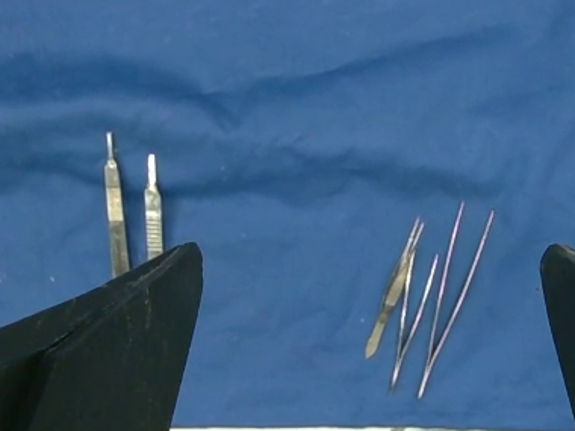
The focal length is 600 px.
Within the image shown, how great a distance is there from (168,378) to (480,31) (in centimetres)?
30.2

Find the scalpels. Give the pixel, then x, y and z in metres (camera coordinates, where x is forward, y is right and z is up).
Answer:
(155, 221), at (0.390, -0.081, -0.003)

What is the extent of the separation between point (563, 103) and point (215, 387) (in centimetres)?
29.6

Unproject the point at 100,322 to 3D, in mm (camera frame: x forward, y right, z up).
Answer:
(102, -30, -17)

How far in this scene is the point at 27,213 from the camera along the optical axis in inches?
15.67

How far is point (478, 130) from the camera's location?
1.191 ft

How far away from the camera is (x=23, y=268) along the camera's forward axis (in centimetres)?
40.6

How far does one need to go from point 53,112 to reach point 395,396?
28.4 cm

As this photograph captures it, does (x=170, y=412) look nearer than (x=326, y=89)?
Yes

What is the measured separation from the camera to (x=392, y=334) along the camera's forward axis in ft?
1.296

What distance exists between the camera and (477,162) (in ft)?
1.203

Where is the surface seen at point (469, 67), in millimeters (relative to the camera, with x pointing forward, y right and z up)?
(357, 114, 93)

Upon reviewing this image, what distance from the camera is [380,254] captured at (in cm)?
38.5

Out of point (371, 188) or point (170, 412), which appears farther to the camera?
point (371, 188)

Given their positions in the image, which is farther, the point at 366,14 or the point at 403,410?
the point at 403,410

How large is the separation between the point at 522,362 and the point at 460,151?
149 mm

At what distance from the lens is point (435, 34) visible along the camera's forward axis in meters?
0.355

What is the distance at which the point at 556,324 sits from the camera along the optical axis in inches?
5.22
